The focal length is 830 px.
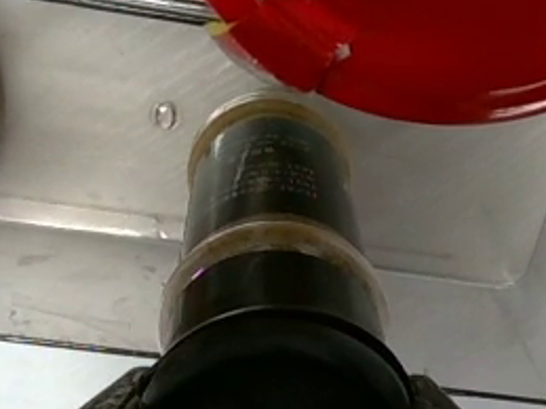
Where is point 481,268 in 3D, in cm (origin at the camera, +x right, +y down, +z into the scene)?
(6.3, 1.9, 24.5)

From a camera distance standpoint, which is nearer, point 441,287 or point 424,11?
point 424,11

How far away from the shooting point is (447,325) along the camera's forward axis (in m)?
0.253

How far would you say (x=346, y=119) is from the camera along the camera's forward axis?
0.229 meters

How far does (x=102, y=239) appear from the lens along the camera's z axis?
24.2 centimetres

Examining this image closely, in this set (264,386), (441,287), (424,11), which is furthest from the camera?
(441,287)

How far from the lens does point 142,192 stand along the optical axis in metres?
0.237

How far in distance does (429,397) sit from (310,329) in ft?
0.069

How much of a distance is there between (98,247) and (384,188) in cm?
8.4

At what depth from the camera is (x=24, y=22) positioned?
0.724 feet

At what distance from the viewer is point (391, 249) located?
9.57 inches

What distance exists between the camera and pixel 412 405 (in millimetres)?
123

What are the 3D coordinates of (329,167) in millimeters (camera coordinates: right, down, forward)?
(13, -8, 194)

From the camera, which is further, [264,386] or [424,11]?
[264,386]

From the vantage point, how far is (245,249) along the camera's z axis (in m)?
0.145

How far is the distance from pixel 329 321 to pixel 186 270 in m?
0.035

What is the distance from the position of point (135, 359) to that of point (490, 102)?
0.194 meters

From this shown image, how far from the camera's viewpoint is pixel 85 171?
23.5 centimetres

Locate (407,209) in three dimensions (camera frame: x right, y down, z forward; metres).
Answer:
(0.039, 0.002, 0.238)

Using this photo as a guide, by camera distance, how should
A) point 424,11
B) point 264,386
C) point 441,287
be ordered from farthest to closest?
point 441,287
point 264,386
point 424,11

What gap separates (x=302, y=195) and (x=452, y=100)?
8.4 cm
